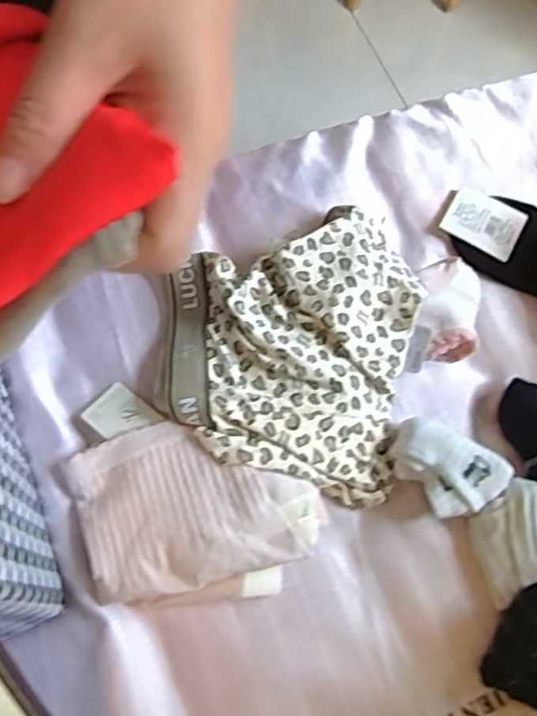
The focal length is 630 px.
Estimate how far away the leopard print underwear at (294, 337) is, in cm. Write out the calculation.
Endpoints: (340, 205), (342, 505)
Actual size ~ 21.9 cm
Size in the image = sqrt((342 - 340)**2 + (505 - 205)**2) = 300 px
Distance = focal length * actual size / size in the image = 630 * 21.9 / 300 = 46.0 cm
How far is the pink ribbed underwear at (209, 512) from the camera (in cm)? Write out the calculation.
Endpoints: (75, 512), (324, 512)
Actual size ~ 16.7 cm
Size in the image = 324 - 75 = 249 px
Distance = focal length * actual size / size in the image = 630 * 16.7 / 249 = 42.3 cm
